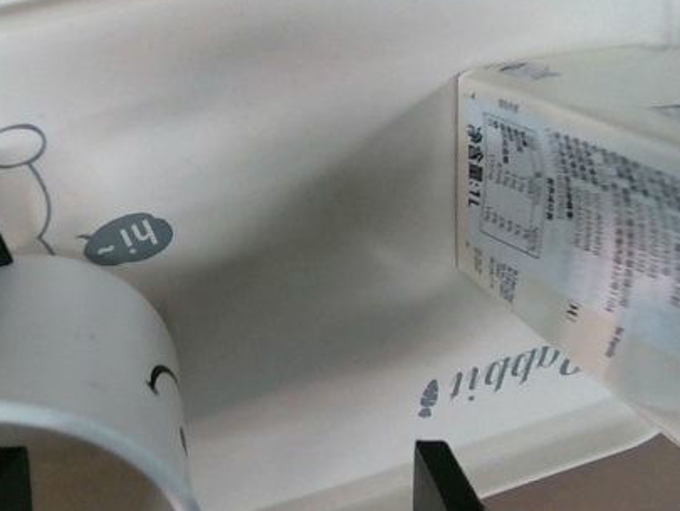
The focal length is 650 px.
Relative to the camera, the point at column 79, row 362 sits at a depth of 142 millimetres.
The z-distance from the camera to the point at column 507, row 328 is 258 millimetres.
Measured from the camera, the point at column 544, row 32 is 213 millimetres away.
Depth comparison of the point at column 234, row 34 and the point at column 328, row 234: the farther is the point at column 328, row 234.
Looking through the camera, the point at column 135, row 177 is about 193 millimetres away.
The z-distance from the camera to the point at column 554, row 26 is 213 millimetres.
